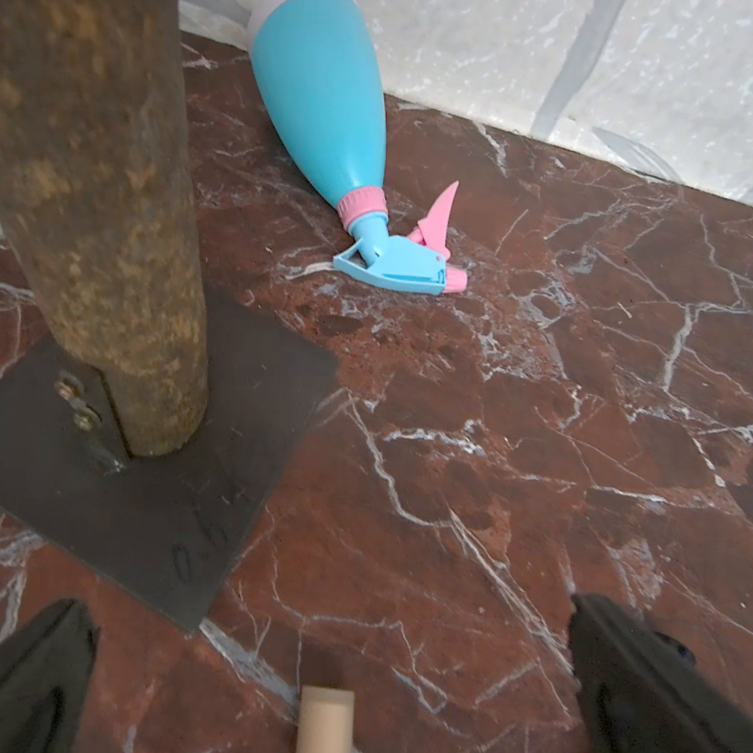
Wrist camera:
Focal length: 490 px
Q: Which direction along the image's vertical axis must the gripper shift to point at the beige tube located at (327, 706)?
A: Down.
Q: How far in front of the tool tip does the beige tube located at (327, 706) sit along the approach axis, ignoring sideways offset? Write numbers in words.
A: Four centimetres.
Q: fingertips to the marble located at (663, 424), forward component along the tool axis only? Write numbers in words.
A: Eighteen centimetres.
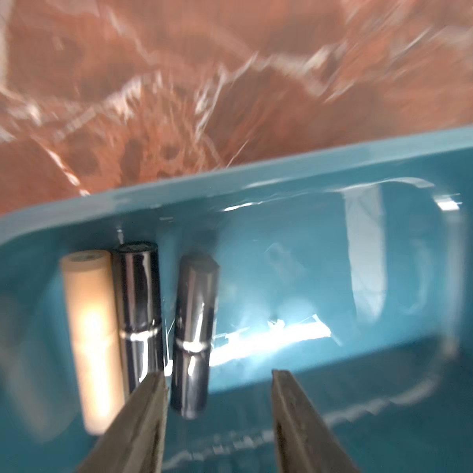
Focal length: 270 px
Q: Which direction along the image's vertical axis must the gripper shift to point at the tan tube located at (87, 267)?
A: Up.
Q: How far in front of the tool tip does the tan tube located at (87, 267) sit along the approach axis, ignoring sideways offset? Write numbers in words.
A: Four centimetres.
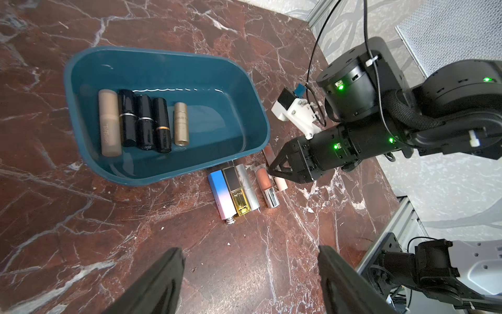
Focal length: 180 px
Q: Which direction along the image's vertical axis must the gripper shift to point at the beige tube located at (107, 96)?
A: Up.
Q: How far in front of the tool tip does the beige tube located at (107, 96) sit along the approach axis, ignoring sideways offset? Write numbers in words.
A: Eighteen centimetres.
